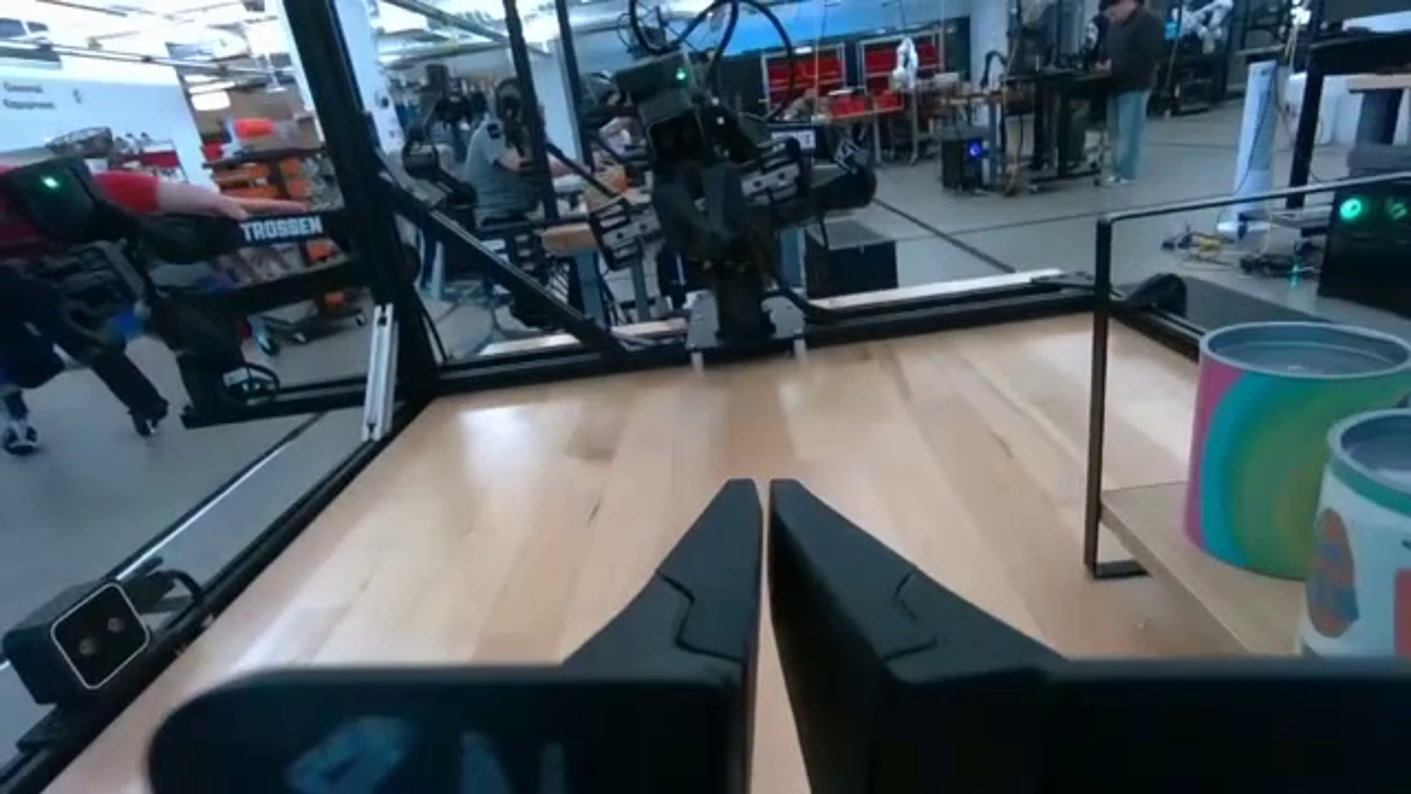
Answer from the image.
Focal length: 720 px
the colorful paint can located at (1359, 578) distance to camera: 7.8 inches.
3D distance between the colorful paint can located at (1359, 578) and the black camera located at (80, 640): 21.4 inches.
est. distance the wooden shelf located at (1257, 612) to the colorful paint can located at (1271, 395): 3.1 inches.
